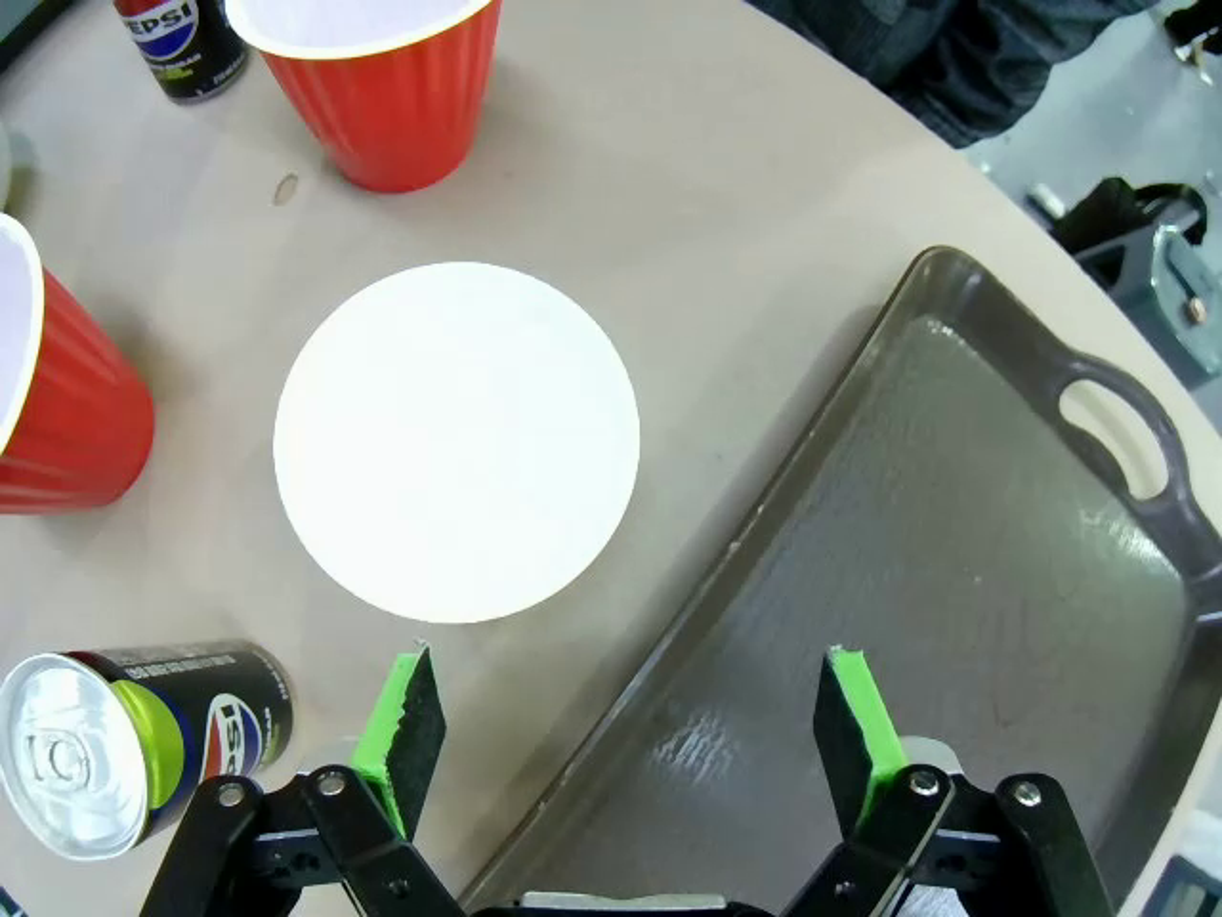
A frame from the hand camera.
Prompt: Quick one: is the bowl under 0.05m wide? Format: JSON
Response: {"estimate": false}

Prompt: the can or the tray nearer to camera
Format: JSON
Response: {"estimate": "can"}

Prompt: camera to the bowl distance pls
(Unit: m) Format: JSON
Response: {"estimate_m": 0.204}

